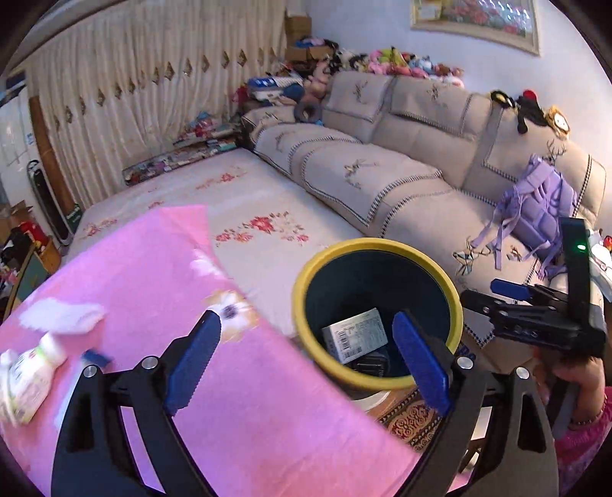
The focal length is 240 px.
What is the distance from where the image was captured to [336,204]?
45.80 inches

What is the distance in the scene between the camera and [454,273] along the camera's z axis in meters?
0.654

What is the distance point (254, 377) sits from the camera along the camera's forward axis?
175mm

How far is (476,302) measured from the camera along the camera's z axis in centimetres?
17.6

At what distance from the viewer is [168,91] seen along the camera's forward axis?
1.694 m

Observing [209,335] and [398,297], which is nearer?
[209,335]

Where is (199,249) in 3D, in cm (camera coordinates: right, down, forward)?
(-13.6, -0.3, 28.4)

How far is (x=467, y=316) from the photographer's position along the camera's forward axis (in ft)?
2.047

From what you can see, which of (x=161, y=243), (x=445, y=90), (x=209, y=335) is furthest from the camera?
(x=445, y=90)

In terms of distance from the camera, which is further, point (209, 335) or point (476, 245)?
point (476, 245)

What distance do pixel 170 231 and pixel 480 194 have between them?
1282mm

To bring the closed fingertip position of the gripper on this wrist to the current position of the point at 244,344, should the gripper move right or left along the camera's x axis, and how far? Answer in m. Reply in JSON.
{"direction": "left", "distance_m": 0.054}

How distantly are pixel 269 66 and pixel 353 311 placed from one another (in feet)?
9.020

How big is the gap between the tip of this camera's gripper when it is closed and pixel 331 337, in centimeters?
27.2

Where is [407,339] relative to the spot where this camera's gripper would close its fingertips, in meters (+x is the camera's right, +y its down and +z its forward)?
(0.046, 0.004, -0.039)

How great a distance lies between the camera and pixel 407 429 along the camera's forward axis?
59.5 centimetres

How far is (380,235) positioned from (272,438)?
877 millimetres

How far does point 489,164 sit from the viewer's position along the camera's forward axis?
84.6 centimetres

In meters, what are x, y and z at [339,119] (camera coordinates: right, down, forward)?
(0.282, -1.045, 1.634)

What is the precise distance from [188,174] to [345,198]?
141.8 cm

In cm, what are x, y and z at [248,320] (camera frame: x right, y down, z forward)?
(-5.4, 6.6, 21.6)

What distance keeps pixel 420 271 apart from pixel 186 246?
0.346 m

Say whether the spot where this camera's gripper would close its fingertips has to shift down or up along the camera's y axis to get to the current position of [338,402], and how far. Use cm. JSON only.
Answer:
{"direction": "down", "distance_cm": 8.6}

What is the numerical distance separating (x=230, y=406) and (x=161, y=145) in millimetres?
2743

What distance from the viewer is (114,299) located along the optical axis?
220 millimetres

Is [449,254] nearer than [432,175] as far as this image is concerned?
Yes

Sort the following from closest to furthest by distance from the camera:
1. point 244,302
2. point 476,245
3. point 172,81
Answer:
point 244,302 < point 476,245 < point 172,81
